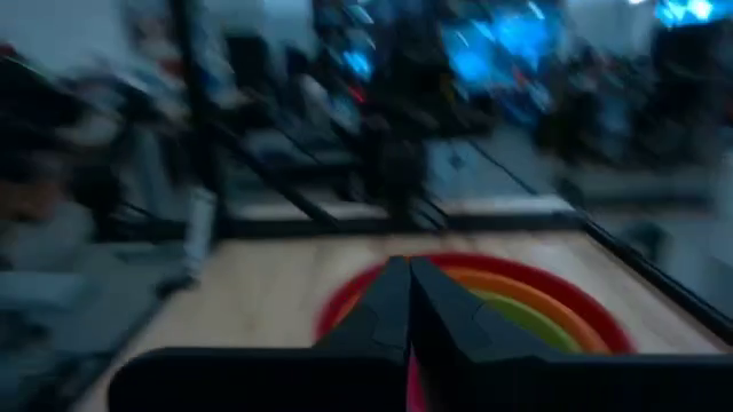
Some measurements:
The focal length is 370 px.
(1) Give me the depth of the bowls located at column 504, row 300. Use centimeters. Roughly is fine.
Solution: 37 cm.
(2) Is the camera closer to the surface at column 494, row 282 than to the surface at column 214, row 220?
Solution: Yes.
(3) What's the distance between the bowls located at column 504, row 300 and the surface at column 534, row 34 in centimeters? Roughly is fine.
Solution: 411 cm.
(4) Identify whichever of the surface at column 110, row 292 and the surface at column 269, row 147 lies farther from the camera.
Solution: The surface at column 269, row 147.
